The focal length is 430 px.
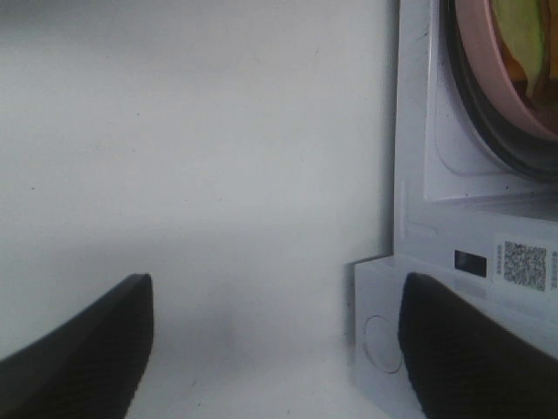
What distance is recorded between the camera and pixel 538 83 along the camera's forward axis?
27.8cm

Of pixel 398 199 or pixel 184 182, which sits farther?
pixel 398 199

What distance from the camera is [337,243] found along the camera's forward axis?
0.317 m

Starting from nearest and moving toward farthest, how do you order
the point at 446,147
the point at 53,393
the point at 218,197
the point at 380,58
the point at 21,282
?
1. the point at 53,393
2. the point at 21,282
3. the point at 218,197
4. the point at 446,147
5. the point at 380,58

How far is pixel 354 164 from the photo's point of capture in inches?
12.47

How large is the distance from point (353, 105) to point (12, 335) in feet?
0.820

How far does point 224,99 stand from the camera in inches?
10.59

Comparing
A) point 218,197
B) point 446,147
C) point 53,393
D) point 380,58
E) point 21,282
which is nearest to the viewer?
point 53,393

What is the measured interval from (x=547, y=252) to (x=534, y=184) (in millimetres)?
163

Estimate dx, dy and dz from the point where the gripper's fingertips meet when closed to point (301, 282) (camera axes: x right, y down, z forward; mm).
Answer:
(16, 32, 185)

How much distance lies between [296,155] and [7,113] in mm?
166

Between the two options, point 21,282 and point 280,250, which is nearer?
point 21,282

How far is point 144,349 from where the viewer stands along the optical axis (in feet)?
0.366

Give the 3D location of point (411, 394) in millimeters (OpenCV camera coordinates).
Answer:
(79, 120, 260)

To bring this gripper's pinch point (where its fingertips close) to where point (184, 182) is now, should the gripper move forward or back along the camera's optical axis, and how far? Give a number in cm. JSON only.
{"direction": "forward", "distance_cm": 14.2}

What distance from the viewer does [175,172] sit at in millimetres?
259

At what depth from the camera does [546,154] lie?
0.323m

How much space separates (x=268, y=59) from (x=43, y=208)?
158mm

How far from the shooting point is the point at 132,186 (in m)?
0.249

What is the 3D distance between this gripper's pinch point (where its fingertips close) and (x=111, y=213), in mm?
158

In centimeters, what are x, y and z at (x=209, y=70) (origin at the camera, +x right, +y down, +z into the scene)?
(-4.2, -7.4, 26.3)

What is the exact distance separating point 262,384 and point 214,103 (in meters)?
0.190

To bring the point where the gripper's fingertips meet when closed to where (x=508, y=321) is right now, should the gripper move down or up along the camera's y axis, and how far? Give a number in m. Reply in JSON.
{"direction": "down", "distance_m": 0.028}

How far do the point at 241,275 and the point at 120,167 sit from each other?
10.1cm

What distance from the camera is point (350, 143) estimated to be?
1.029 ft

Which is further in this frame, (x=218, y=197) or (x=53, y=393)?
(x=218, y=197)

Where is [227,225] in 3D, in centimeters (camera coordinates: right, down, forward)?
(-3.2, 2.1, 27.7)
